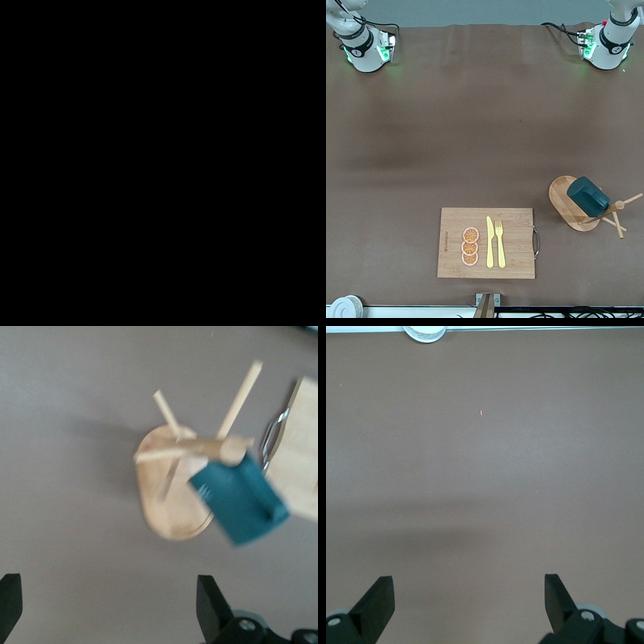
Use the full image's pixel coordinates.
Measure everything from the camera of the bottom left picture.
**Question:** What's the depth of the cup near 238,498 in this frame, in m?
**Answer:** around 0.330 metres

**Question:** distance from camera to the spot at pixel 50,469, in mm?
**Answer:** around 527 millimetres

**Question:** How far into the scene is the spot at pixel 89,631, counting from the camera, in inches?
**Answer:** around 23.1 inches

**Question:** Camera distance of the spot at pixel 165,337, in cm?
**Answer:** around 53.0 centimetres

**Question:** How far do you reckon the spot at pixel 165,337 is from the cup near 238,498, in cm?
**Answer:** around 35.2 centimetres

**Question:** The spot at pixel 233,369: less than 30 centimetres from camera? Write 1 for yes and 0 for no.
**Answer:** 0

